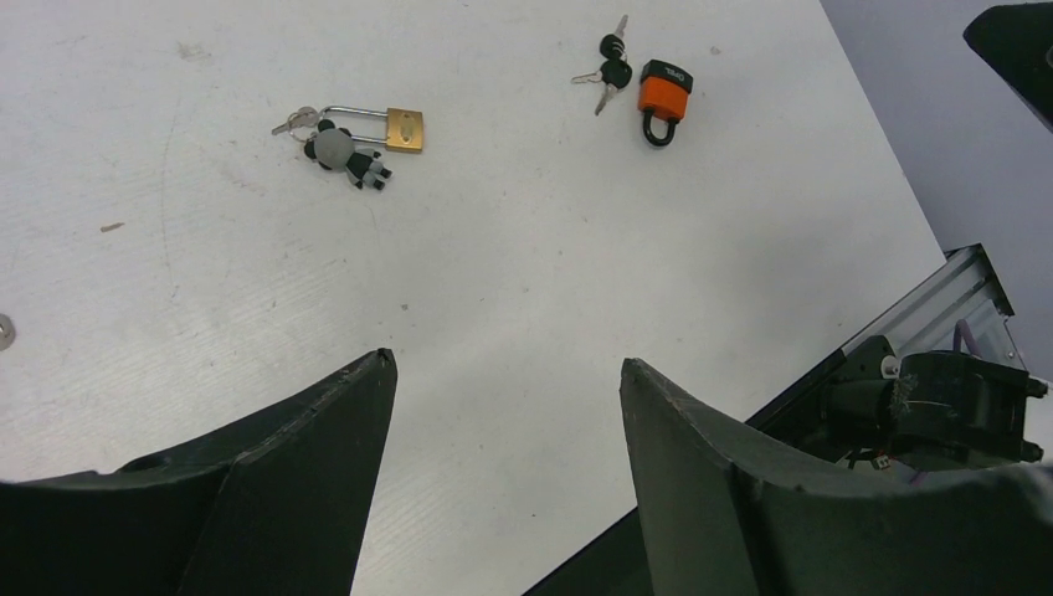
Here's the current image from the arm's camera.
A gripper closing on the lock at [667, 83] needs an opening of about 1.6 in.
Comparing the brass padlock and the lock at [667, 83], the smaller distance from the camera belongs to the brass padlock.
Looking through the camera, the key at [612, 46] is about 18.6 in away.
